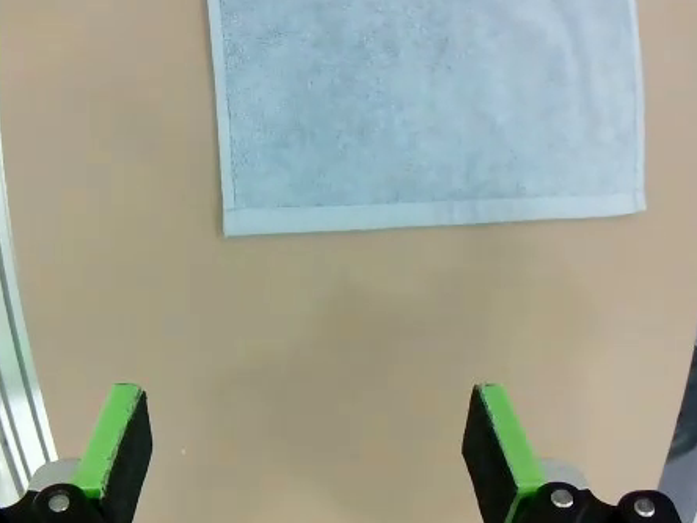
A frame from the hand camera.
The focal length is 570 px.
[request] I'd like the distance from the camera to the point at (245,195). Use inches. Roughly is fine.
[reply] 15
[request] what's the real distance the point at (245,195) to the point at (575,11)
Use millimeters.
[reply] 288
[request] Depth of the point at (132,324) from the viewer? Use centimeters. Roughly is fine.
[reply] 38
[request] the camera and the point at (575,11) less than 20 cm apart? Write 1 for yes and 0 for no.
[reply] 0
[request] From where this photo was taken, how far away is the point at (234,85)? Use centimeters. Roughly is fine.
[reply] 35
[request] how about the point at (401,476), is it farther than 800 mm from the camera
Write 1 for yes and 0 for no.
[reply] 0
